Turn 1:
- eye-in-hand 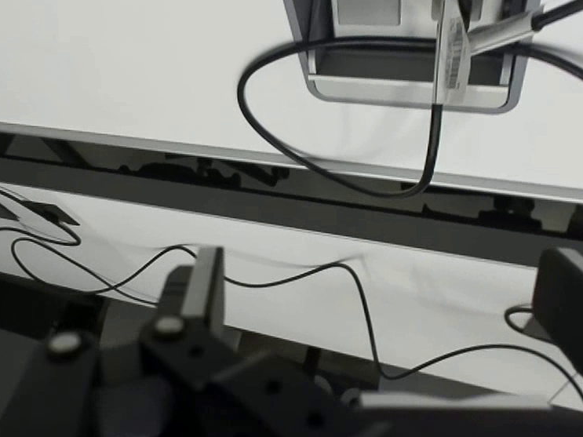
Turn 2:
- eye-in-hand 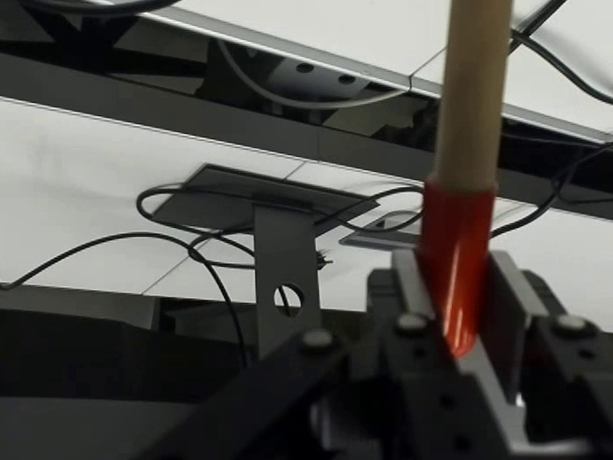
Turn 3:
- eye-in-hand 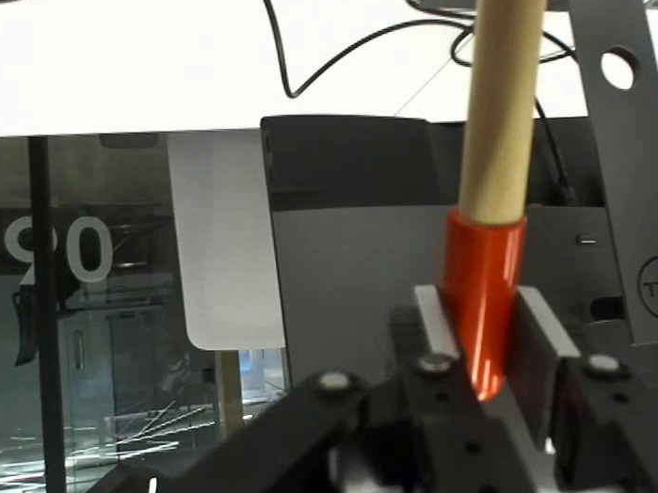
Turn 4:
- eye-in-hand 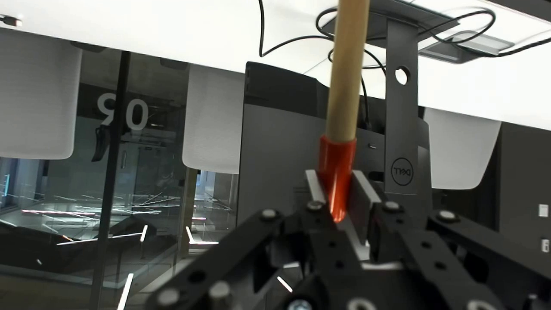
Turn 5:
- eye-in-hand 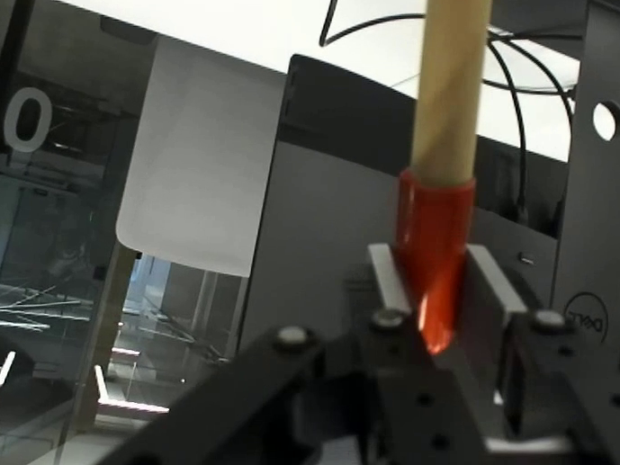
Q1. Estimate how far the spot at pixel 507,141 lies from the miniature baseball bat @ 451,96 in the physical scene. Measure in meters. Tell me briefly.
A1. That's roughly 1.101m.

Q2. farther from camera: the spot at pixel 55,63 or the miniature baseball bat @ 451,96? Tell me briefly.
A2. I'd go with the spot at pixel 55,63.

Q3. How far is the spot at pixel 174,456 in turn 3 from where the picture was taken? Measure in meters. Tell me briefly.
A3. About 5.126m from the camera.

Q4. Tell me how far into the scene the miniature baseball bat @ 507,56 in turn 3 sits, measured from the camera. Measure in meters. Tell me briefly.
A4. Somewhere near 0.148m.

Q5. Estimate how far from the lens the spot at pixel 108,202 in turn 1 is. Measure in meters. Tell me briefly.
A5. Estimated at 0.850m.

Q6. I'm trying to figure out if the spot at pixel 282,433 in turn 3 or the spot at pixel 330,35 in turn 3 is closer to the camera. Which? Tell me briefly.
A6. The spot at pixel 282,433 in turn 3 is the nearer one.

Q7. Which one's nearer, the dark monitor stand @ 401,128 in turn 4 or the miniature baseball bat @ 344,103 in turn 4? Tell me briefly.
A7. It looks like the miniature baseball bat is nearer.

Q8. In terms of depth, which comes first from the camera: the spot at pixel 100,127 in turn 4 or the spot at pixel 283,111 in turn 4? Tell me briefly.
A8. It looks like the spot at pixel 283,111 in turn 4 is nearer.

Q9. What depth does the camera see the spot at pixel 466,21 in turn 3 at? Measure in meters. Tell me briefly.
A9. Roughly 0.785m from the viewpoint.

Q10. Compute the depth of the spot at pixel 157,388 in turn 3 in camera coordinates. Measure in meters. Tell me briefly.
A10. 5.098m, roughly.

